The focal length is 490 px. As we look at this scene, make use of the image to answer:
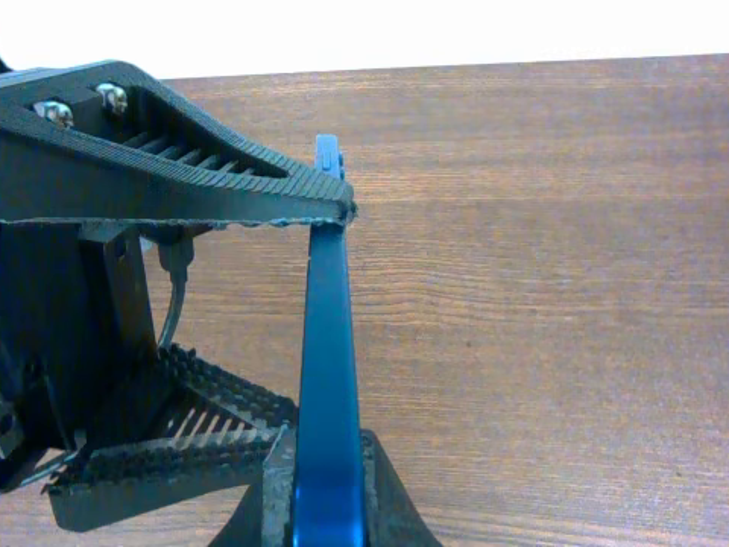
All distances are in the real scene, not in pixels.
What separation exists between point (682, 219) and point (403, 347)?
0.795ft

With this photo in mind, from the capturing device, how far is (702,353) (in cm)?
35.8

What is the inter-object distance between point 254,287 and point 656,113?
14.82 inches

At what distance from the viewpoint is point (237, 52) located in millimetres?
462

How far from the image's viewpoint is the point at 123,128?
11.8 centimetres

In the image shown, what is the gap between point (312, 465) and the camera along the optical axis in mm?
72

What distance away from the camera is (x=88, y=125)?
0.361ft

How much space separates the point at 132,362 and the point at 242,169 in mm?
90

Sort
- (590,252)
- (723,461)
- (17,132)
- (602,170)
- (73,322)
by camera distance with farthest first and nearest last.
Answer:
1. (602,170)
2. (590,252)
3. (723,461)
4. (73,322)
5. (17,132)

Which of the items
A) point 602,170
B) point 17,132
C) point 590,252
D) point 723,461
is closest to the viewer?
point 17,132

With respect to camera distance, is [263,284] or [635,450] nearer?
[635,450]

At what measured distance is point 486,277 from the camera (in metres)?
0.39

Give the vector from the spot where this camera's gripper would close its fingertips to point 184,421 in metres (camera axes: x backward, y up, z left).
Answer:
(-0.063, -0.014, 0.053)

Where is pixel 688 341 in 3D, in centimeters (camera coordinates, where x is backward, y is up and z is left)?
(-36.2, -4.8, -23.0)

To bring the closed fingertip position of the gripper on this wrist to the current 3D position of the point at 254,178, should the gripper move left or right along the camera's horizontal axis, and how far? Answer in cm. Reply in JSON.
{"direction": "left", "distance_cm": 2.0}

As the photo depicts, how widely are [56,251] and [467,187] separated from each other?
34.4 cm

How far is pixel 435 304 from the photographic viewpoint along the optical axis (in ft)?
1.26

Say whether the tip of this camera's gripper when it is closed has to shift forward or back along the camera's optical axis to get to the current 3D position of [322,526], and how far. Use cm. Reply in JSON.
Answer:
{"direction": "back", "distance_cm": 3.6}

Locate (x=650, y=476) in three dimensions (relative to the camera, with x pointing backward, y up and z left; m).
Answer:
(-0.330, -0.132, -0.186)

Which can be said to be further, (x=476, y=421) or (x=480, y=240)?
(x=480, y=240)

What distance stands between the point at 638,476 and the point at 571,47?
0.36m

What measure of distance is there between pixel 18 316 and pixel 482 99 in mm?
425

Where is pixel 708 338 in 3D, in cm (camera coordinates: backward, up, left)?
(-36.2, -4.6, -24.4)

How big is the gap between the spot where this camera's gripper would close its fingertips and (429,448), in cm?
26.9

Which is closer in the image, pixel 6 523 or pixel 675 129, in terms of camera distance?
pixel 6 523

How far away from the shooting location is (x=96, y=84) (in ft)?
0.37

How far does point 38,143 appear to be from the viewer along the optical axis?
87mm
